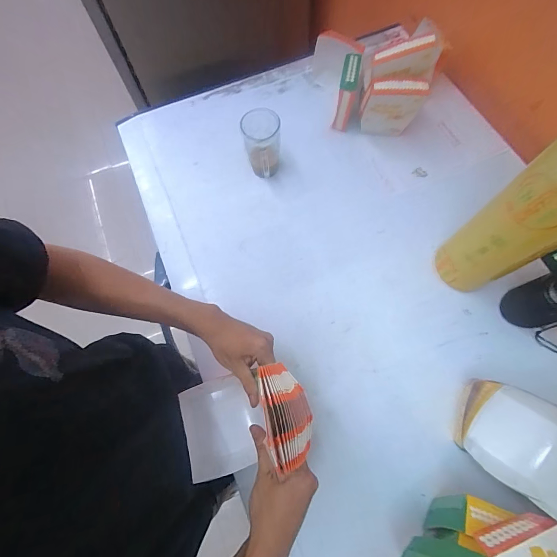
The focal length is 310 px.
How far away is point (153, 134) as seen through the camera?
0.76m

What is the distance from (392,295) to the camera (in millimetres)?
600

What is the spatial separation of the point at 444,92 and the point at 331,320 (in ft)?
2.00

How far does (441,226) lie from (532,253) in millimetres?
248

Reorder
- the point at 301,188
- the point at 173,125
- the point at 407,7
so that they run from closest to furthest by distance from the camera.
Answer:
the point at 301,188
the point at 173,125
the point at 407,7

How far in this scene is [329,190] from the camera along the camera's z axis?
2.217ft

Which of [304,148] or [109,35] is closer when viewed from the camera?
[304,148]

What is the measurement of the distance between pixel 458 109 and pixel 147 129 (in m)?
0.75

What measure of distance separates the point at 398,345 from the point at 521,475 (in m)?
0.24

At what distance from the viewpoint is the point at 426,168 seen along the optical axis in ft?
2.28

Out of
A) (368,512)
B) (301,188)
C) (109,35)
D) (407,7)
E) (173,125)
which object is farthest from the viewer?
(109,35)

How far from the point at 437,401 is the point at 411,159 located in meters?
0.51

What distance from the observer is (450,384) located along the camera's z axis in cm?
54.1

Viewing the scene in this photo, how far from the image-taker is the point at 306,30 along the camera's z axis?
1.33 m

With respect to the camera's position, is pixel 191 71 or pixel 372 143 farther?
pixel 191 71

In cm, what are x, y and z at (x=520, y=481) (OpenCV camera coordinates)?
(33.8, 28.3, 43.0)

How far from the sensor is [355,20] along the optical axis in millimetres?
1154

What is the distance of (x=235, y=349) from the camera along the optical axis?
1.353 ft

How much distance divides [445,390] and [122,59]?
1579mm

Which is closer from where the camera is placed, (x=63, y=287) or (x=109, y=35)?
(x=63, y=287)

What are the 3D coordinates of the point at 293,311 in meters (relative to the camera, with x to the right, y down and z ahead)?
(0.029, 0.064, 0.592)

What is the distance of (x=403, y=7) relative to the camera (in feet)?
3.39

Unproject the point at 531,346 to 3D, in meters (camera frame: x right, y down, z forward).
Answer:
(0.453, 0.122, 0.552)
